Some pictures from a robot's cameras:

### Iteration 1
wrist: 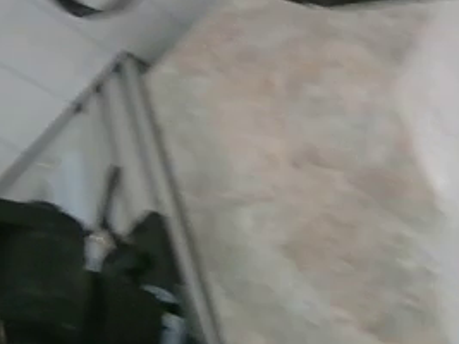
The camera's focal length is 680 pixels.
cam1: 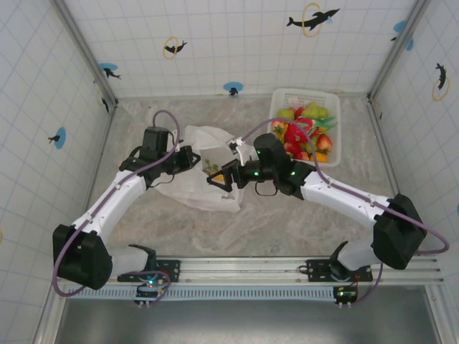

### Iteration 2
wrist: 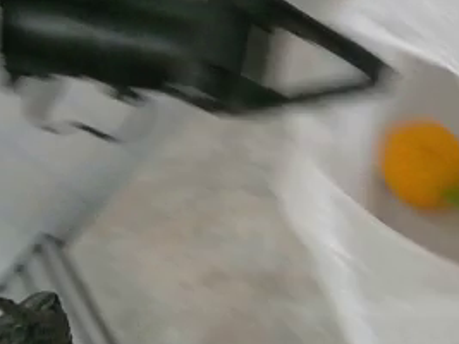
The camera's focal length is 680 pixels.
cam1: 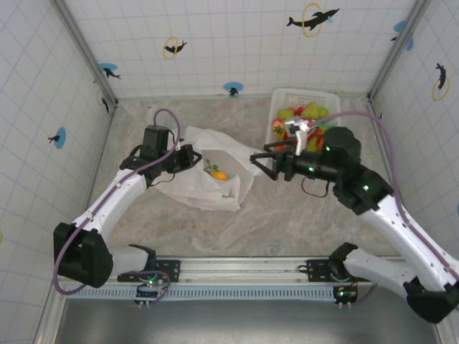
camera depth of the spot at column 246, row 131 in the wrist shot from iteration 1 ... 50.4 centimeters
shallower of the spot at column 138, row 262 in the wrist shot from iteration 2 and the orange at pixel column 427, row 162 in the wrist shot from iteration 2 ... the orange at pixel column 427, row 162 in the wrist shot from iteration 2
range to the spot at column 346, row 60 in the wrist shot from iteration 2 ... 35.0 centimeters
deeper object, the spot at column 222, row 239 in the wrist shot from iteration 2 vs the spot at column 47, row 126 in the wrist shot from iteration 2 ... the spot at column 47, row 126 in the wrist shot from iteration 2
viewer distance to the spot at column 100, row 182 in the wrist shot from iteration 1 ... 61.4 centimeters
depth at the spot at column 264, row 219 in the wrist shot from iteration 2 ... 62.2 centimeters
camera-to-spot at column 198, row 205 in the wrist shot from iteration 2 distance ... 69.3 centimeters
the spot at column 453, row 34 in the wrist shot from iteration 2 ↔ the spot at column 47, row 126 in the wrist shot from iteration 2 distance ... 58.1 centimeters
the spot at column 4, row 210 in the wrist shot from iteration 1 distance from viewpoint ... 39.0 centimeters
